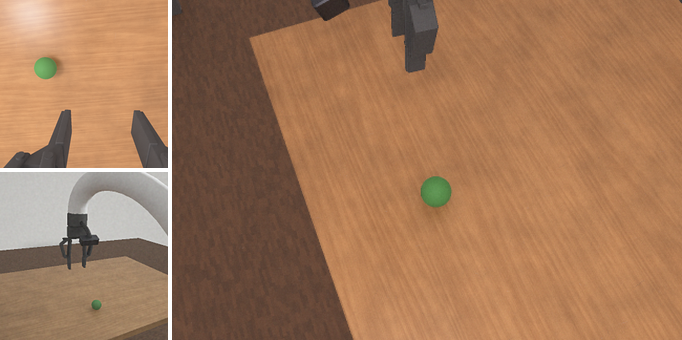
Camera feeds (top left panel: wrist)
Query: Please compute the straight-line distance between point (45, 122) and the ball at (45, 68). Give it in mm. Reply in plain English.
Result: Straight line: 153 mm.
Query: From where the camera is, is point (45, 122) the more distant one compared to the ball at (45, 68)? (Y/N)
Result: Y.
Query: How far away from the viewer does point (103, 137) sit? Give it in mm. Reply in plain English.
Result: That's 389 mm.
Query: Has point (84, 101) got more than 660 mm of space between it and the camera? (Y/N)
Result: N.
